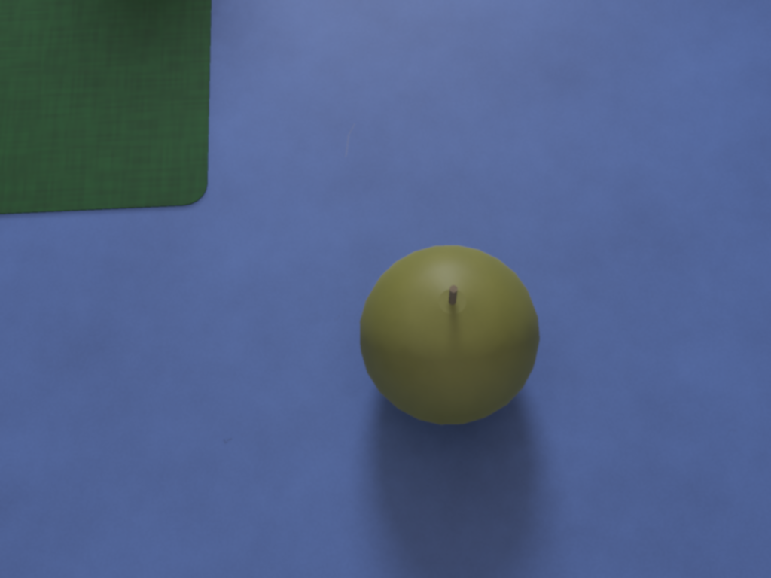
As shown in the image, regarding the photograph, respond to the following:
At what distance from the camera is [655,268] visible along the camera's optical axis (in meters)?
0.442

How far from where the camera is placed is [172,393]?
1.389ft

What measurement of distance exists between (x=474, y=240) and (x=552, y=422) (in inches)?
3.12

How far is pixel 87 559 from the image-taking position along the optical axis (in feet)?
1.307

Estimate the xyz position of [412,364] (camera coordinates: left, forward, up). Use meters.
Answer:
(-0.009, 0.374, -0.025)

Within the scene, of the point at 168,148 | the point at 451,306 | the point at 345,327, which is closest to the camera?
the point at 451,306

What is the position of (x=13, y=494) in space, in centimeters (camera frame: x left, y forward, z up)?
(13.4, 40.8, -7.4)

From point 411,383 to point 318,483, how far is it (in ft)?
0.197

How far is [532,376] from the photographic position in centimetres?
42.4

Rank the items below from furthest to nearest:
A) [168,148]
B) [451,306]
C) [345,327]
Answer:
[168,148], [345,327], [451,306]

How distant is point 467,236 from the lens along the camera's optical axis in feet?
1.472

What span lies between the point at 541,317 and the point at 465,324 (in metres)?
0.071

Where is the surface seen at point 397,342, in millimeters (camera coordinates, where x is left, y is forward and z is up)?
(-4, 375, -18)

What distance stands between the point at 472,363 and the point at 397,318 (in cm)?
2.9

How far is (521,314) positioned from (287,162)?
0.133 meters

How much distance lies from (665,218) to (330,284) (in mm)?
135

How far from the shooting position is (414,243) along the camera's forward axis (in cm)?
44.8

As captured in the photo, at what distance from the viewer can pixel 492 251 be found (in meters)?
0.446

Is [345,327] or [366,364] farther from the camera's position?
[345,327]

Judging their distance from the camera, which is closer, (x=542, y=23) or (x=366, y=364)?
(x=366, y=364)

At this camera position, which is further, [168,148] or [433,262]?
[168,148]

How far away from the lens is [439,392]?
1.231 feet

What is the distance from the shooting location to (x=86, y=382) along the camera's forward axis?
1.396 ft
